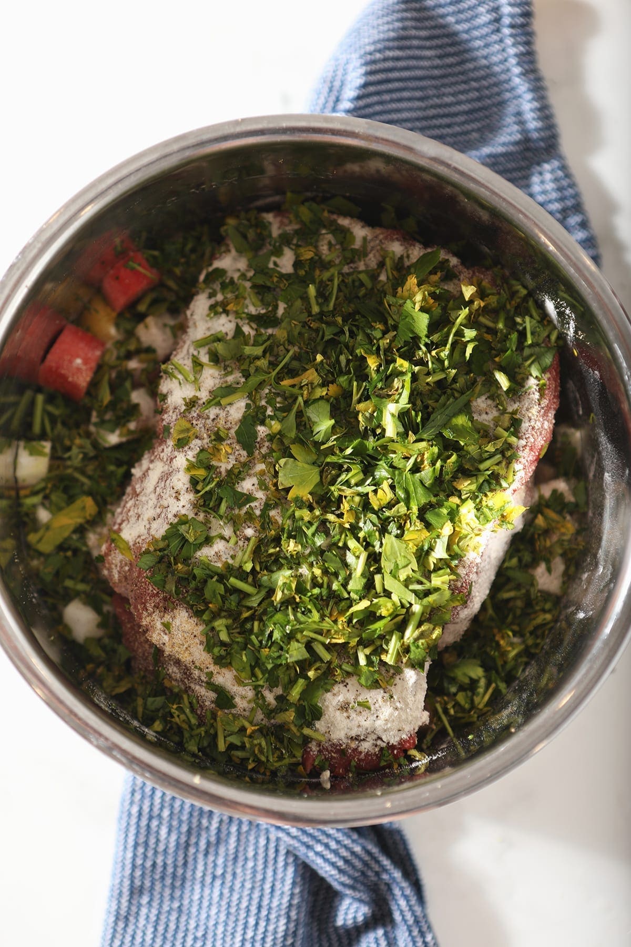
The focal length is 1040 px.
* **depth to the carrot chunk seen at (71, 362):** 38 cm
